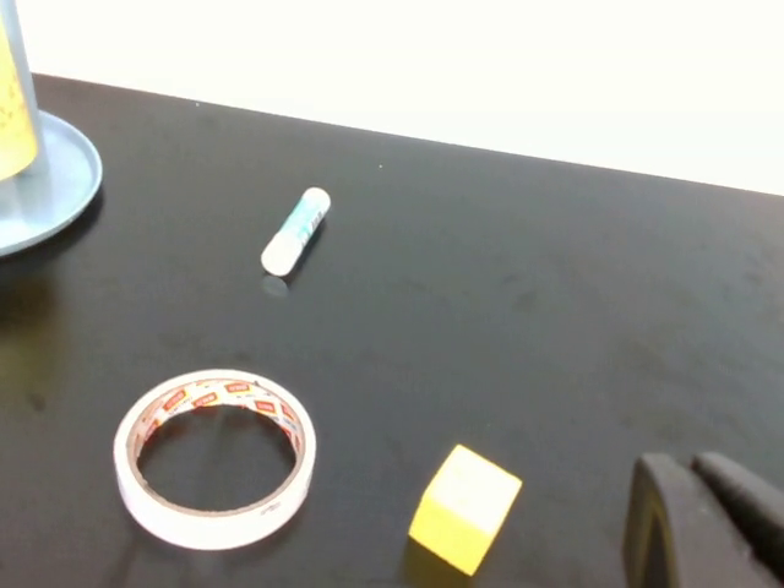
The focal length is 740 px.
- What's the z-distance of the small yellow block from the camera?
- Approx. 33.6 cm.
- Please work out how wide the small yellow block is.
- Approx. 3.7 cm.
